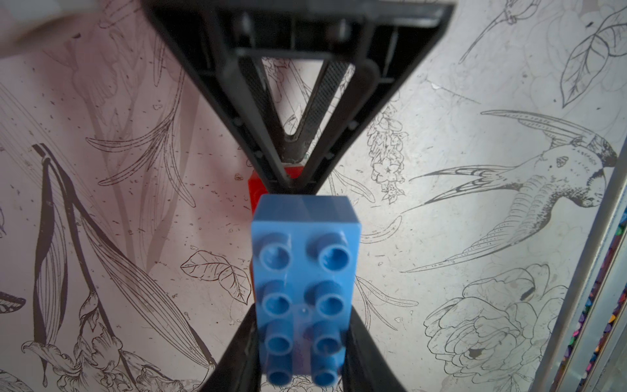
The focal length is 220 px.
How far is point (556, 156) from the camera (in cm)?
16.6
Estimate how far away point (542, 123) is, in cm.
15.8
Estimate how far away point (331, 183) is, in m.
0.168
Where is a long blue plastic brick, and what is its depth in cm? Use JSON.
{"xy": [305, 232], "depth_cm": 6.1}
